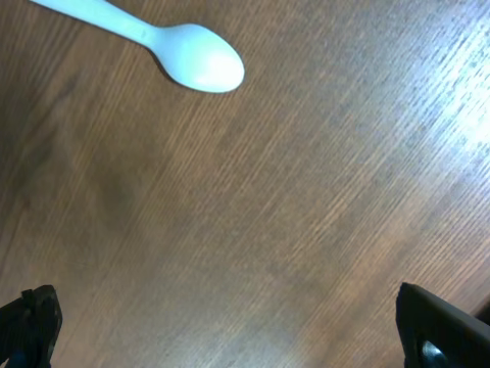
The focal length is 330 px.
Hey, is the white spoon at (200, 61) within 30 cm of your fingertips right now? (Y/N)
Y
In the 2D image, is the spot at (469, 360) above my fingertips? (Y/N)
N
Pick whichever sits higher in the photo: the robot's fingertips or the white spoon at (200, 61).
the white spoon at (200, 61)
